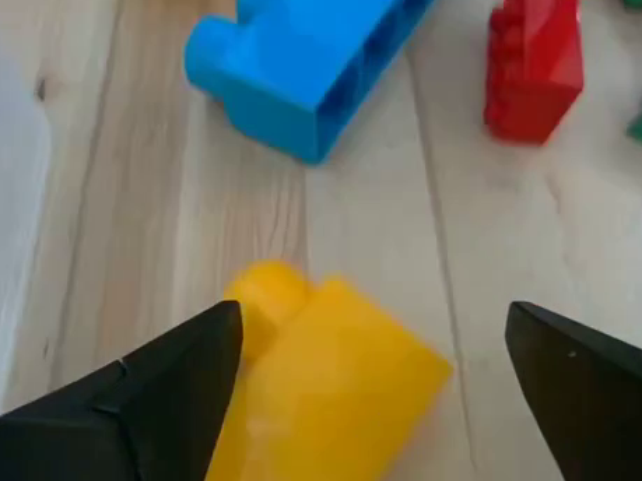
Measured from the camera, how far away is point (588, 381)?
0.08 m

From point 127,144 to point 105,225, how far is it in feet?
0.11

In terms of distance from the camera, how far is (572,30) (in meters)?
0.15

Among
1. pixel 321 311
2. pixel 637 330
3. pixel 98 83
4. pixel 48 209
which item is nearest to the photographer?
pixel 321 311

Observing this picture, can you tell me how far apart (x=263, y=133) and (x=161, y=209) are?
0.04 meters

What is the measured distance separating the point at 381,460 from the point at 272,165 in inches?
4.17

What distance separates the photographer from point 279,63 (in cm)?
14.7

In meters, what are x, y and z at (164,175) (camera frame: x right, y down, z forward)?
(-0.056, -0.023, 0.165)

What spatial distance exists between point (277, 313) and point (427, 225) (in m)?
0.07

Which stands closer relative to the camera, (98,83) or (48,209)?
(48,209)

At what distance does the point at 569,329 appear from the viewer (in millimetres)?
85

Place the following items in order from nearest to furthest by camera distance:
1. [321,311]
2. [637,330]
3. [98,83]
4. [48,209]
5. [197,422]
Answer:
1. [197,422]
2. [321,311]
3. [637,330]
4. [48,209]
5. [98,83]

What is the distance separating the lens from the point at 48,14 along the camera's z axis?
0.20 meters

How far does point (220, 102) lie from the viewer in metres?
0.18

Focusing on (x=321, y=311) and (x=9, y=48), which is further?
(x=9, y=48)

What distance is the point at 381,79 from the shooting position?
182 millimetres

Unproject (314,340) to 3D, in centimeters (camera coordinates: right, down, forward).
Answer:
(-0.2, 2.4, 10.8)

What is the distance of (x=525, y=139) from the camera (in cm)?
16.5

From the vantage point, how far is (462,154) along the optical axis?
0.17 metres

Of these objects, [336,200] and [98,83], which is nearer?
[336,200]

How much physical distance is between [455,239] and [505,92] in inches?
2.11

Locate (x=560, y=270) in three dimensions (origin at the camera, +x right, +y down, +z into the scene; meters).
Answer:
(0.080, 0.010, 0.148)

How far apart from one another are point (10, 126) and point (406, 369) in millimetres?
170
